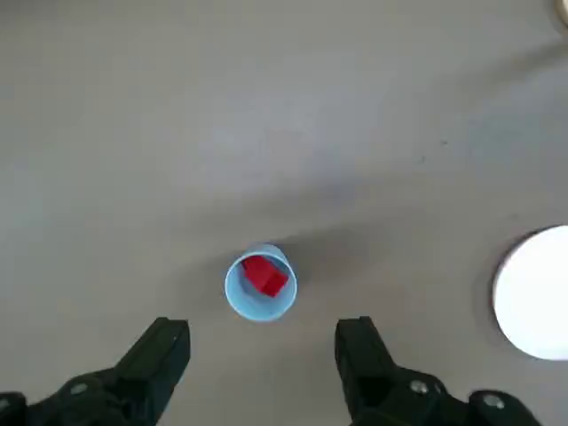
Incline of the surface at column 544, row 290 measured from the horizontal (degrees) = 1
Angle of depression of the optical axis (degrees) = 82
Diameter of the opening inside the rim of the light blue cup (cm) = 7.2
